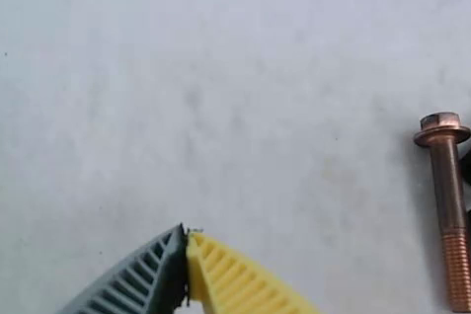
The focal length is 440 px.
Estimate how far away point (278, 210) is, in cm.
17.5
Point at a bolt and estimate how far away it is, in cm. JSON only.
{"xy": [449, 214], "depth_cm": 16.6}
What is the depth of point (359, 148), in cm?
18.4
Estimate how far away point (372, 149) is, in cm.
18.3
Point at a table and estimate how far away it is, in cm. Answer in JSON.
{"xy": [145, 65], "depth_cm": 20.5}
